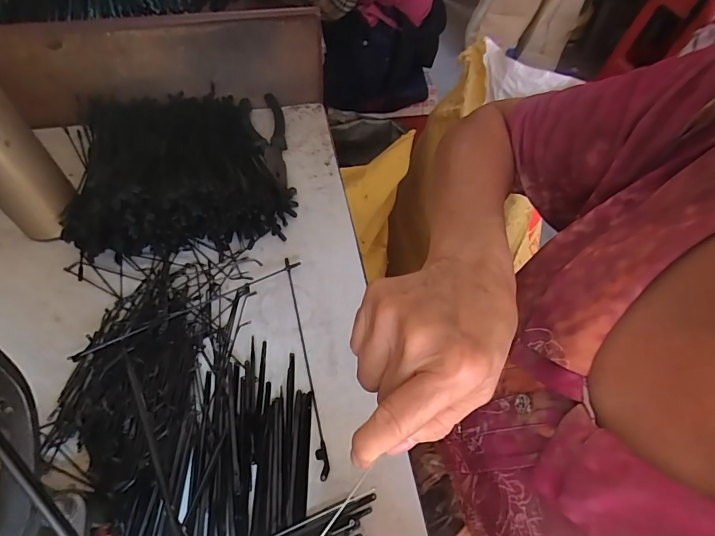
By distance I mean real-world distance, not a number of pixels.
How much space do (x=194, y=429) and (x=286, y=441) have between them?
0.072 metres

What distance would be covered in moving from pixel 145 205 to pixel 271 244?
0.124 meters

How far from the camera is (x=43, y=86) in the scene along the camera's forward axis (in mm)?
486

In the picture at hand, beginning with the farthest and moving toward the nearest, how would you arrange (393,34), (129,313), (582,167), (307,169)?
(393,34) > (307,169) > (129,313) > (582,167)

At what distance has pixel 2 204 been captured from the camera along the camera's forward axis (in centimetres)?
38.2

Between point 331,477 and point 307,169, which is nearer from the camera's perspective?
point 331,477

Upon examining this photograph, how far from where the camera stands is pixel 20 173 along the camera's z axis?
0.369 metres

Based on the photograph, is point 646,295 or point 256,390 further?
point 256,390

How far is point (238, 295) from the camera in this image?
38.8 cm

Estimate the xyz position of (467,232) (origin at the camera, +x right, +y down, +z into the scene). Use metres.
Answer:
(0.065, -0.021, 0.243)

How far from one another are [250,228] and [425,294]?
0.866ft

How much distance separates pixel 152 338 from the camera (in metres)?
0.351

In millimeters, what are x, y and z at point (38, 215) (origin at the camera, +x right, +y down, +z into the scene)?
(-314, -51, 403)

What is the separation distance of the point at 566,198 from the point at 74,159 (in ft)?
1.734

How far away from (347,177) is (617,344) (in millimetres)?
565

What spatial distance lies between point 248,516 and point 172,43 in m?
0.498

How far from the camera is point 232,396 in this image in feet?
1.084

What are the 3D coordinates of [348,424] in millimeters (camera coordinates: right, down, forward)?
(-7, 123, 322)

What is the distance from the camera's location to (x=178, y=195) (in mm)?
407

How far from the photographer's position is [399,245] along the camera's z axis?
991 millimetres

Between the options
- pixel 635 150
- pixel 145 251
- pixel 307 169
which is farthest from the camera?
pixel 307 169

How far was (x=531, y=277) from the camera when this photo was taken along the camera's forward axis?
288mm

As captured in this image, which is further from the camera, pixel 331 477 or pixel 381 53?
pixel 381 53
